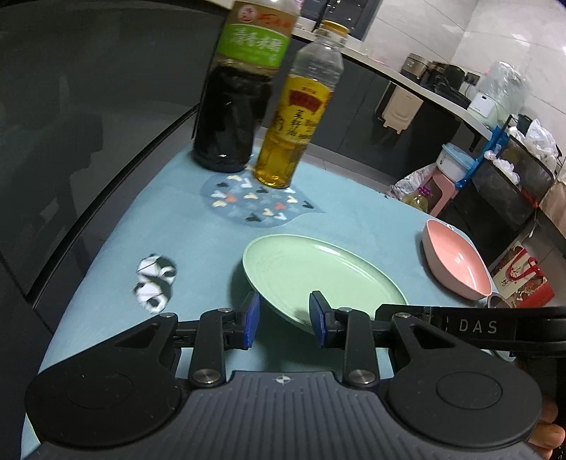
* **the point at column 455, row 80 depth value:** 1.216 m
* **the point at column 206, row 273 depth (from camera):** 0.210 m
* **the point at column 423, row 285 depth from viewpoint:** 0.300 m
